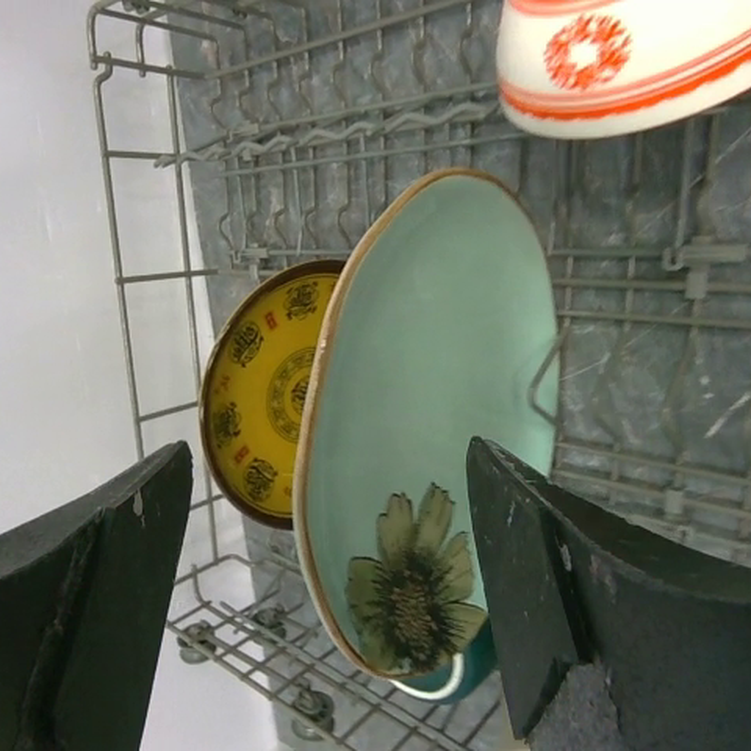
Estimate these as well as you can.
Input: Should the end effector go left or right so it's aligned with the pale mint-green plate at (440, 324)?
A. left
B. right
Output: B
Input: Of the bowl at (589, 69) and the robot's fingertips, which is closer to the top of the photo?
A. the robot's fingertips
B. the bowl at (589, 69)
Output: B
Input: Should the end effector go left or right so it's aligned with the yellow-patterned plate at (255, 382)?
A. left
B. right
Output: A
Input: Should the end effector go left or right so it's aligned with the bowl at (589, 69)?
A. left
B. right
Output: B
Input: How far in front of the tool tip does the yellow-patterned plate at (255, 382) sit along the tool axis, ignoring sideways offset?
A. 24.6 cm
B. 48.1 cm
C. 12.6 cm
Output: C
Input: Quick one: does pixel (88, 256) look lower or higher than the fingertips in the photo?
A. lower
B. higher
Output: B
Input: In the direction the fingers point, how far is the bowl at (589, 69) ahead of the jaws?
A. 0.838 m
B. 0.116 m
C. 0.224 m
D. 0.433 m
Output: B
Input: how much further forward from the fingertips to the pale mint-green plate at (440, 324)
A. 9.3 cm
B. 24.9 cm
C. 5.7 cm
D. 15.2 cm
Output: A
